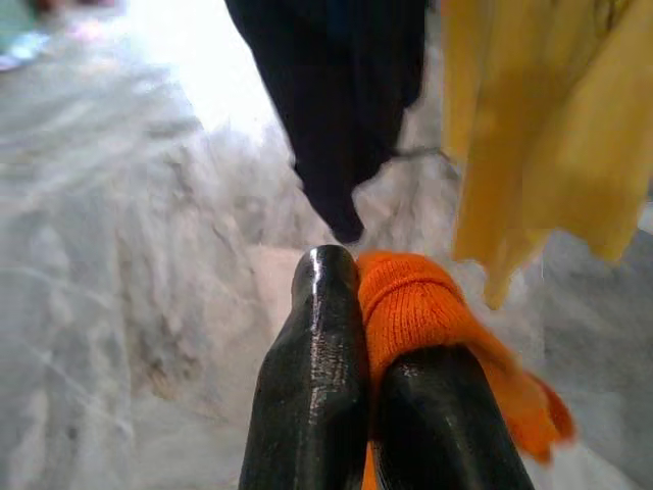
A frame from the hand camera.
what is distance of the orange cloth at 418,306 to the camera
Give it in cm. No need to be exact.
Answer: 6 cm
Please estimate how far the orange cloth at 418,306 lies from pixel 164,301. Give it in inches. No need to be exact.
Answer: 37 in
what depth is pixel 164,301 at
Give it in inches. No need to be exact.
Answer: 36 in
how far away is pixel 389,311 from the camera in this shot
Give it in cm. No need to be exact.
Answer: 7 cm
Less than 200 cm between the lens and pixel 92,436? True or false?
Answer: true
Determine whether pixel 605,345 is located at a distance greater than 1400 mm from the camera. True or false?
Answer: false
